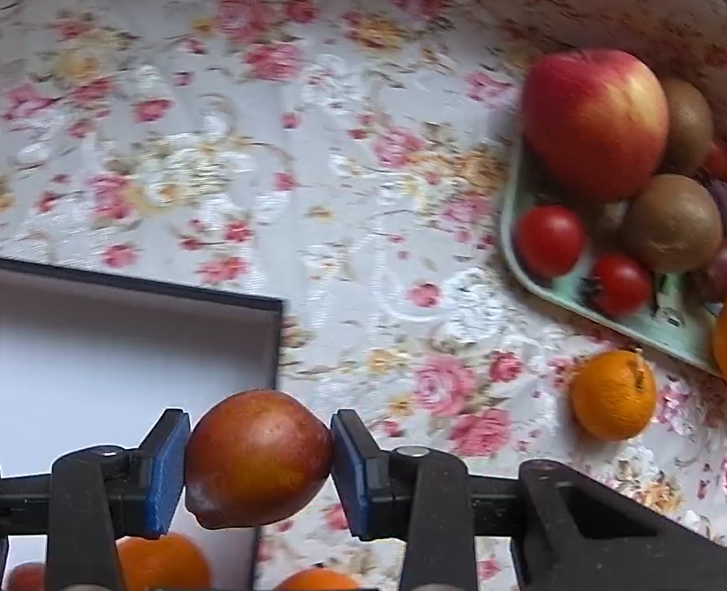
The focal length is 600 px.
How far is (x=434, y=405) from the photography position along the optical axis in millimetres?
259

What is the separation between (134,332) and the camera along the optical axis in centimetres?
22.9

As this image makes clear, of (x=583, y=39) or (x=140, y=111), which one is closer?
(x=140, y=111)

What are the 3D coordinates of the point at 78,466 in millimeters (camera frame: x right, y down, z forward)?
(-47, 29, 90)

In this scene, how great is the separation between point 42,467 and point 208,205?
0.439 feet

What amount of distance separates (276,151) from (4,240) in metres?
0.132

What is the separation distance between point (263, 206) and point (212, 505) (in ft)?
0.527

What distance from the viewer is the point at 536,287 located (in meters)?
0.276

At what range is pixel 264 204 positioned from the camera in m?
0.264

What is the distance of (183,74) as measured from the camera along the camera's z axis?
27.0cm

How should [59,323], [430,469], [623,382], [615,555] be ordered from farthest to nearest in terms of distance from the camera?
[623,382] > [59,323] > [430,469] > [615,555]

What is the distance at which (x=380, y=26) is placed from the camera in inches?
11.72

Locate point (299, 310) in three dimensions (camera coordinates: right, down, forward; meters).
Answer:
(-0.027, 0.006, 0.255)

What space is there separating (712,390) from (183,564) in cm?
29.5

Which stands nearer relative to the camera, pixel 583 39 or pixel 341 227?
pixel 341 227

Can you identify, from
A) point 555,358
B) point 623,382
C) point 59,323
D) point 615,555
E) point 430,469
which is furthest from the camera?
point 555,358

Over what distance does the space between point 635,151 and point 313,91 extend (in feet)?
0.520

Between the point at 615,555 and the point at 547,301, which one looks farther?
the point at 547,301

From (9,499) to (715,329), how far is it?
13.03 inches

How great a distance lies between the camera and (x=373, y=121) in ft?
0.949

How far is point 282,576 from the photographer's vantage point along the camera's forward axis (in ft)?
0.738

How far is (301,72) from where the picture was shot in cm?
28.6

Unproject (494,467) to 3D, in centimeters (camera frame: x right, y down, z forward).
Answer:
(6.1, 7.7, 26.0)
